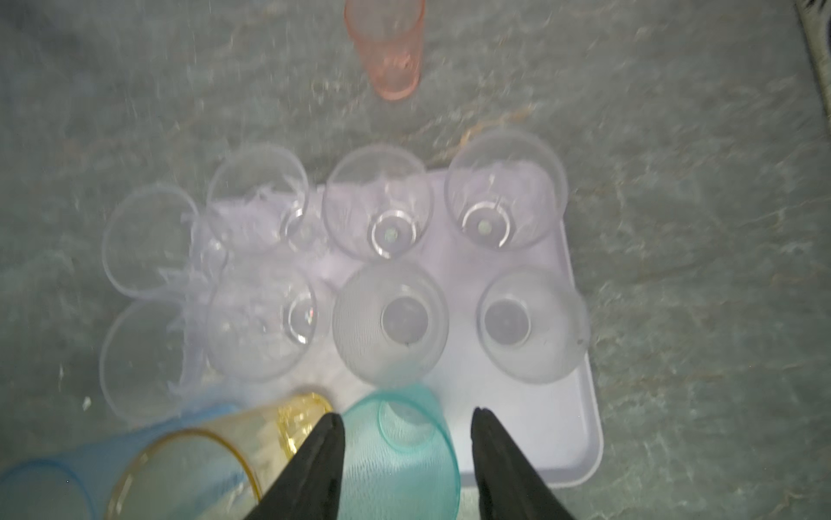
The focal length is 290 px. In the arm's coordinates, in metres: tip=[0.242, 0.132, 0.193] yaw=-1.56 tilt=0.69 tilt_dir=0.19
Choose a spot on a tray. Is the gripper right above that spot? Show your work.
Tray: at (539, 405)
Where the gripper would land: (433, 357)
Gap right in the picture ≈ 0.094 m
Gap up in the picture ≈ -0.037 m
Picture right, in the arm's axes = (cos(yaw), sin(yaw)) = (cos(-1.56), sin(-1.56)) = (0.011, -1.000)
Picture up, in the arm's axes = (-sin(yaw), cos(yaw)) = (1.000, 0.011)
Move = gap right × picture right + gap up × picture up = 0.094 × (0.011, -1.000) + (-0.037) × (1.000, 0.011) = (-0.036, -0.094) m
New position = tip + move = (0.242, 0.132) + (-0.036, -0.094) = (0.206, 0.038) m
Length of the move = √((-0.036)² + (-0.094)²) = 0.101 m
Lined up (within 0.02 m)? 0.101 ≥ 0.02, so no
